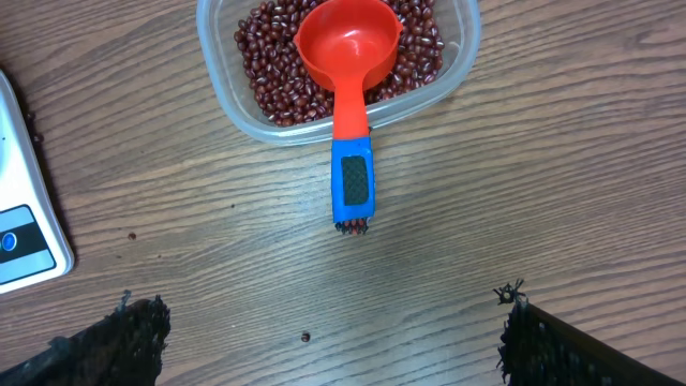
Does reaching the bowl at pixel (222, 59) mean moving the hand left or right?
left
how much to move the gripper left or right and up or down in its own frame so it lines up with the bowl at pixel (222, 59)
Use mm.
left by 73 millimetres; up by 57 millimetres
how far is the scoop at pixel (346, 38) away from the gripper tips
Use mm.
205 millimetres
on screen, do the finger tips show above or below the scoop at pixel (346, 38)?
below
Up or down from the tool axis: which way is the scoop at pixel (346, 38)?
up
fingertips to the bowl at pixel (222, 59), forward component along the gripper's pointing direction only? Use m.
0.153 metres
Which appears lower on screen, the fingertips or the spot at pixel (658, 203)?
the fingertips
